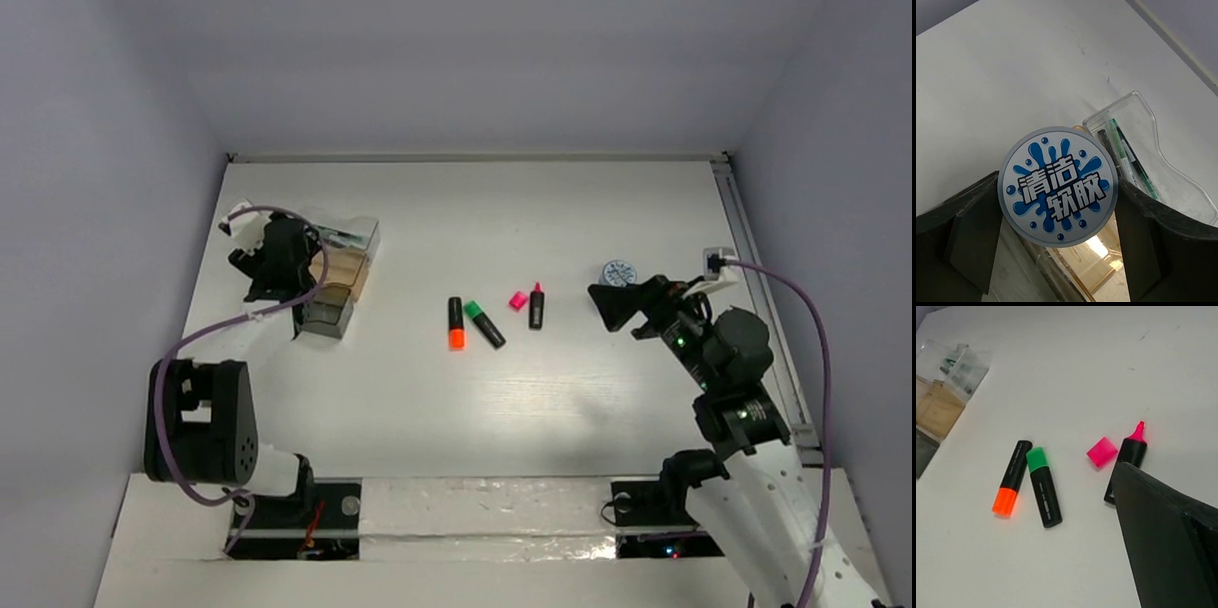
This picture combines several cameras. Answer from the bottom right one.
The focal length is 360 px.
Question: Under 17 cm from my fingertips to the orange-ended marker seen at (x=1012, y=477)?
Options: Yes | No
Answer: No

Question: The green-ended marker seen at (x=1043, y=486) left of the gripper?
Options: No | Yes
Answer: No

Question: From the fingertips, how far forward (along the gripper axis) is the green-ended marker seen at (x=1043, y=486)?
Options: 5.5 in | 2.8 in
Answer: 5.5 in

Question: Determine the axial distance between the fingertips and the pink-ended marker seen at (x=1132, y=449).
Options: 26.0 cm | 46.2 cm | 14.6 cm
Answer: 14.6 cm

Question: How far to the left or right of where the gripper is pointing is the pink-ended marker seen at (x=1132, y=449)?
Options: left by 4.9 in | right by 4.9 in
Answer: right by 4.9 in

